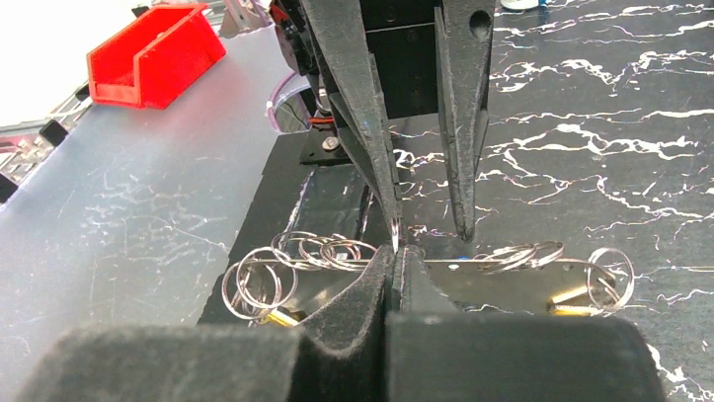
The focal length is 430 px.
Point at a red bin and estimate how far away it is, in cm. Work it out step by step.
Position in the image: (152, 49)
Endpoints: (96, 103), (208, 21)
Span in the image = √((208 - 96)² + (103 - 21)²) = 139 px
True span ≈ 19.9 cm
Distance = focal length · true span / span in the image = 430 · 19.9 / 139 = 61.6 cm
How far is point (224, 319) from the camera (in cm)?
34.8
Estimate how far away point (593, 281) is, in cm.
30.2
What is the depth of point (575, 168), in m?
0.372
